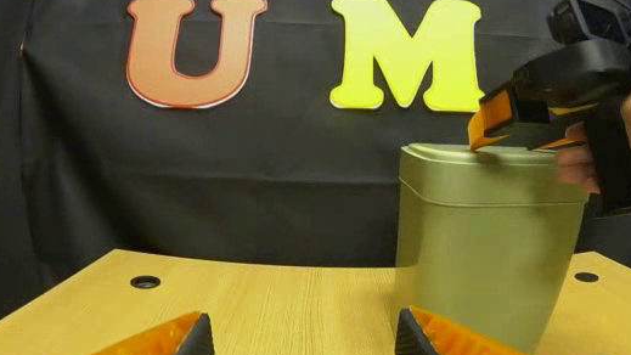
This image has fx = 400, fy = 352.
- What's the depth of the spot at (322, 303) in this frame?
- 57.5 cm.
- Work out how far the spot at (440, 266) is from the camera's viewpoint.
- 34.6 cm.
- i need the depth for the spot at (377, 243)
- 79.1 cm.
